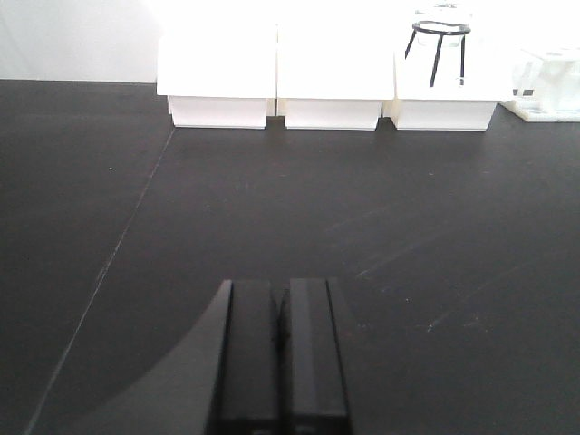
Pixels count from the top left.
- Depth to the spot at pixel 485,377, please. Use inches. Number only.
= 11.0
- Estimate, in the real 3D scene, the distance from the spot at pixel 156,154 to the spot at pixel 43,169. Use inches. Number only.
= 4.8
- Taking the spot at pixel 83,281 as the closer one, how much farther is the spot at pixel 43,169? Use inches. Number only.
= 6.1
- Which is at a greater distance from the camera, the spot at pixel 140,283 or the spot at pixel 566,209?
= spot at pixel 566,209
